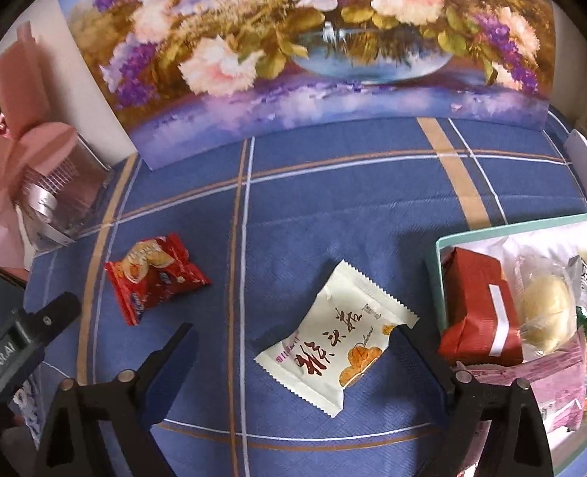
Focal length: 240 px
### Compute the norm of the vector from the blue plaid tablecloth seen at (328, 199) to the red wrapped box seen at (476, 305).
140 mm

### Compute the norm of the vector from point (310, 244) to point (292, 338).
74 mm

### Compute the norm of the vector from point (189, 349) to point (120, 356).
169 mm

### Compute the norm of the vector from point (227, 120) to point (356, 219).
179 mm

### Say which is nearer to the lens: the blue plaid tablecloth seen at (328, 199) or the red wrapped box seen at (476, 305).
the red wrapped box

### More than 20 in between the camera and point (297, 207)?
no

